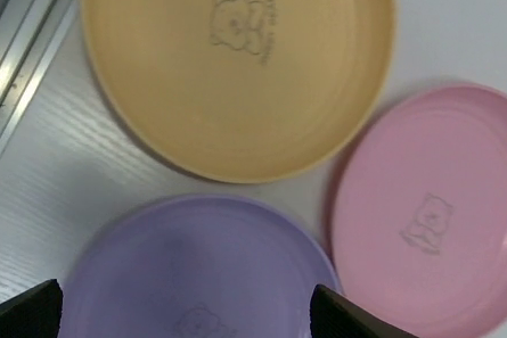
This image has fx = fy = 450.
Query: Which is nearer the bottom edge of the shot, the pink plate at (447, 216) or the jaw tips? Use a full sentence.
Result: The jaw tips are closer to the bottom edge than the pink plate at (447, 216).
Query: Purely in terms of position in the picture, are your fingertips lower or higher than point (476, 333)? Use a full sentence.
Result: The fingertips are higher in the picture.
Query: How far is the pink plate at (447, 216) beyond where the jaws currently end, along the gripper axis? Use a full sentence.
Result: The axial distance from the jaws to the pink plate at (447, 216) is 15.3 cm.
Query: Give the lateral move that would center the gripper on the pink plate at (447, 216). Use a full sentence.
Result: With respect to the gripper tips, the lateral displacement of the pink plate at (447, 216) is 19.6 cm to the right.
